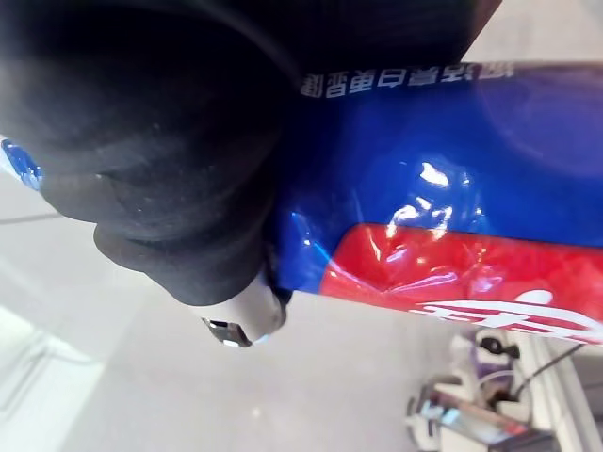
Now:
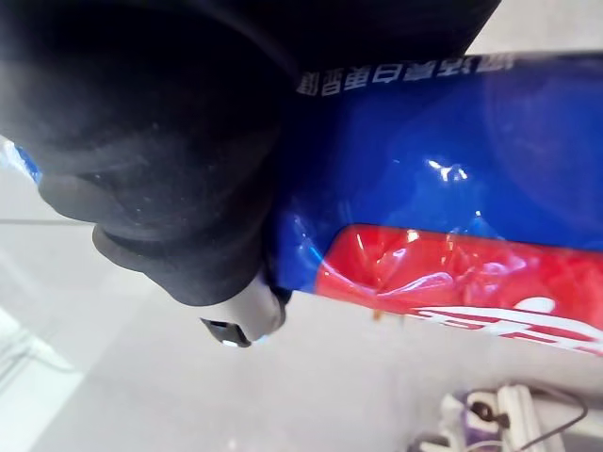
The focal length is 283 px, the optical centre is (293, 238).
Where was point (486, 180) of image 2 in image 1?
on the gripper
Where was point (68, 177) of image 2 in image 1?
on the gripper
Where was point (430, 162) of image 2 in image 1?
moved
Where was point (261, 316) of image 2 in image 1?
on the gripper
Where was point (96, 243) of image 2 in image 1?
on the gripper
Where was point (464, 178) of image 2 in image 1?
moved
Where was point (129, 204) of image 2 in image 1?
on the gripper
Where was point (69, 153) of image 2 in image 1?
on the gripper
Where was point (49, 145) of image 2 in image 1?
on the gripper
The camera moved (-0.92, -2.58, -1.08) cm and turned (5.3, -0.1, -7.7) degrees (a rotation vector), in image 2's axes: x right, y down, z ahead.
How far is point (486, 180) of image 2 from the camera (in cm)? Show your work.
Match in image 1: it moves with the camera, so can't triangulate
Estimated depth ≈ 6.4 cm
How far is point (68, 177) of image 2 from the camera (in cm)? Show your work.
Match in image 1: it moves with the camera, so can't triangulate
Estimated depth ≈ 5.2 cm
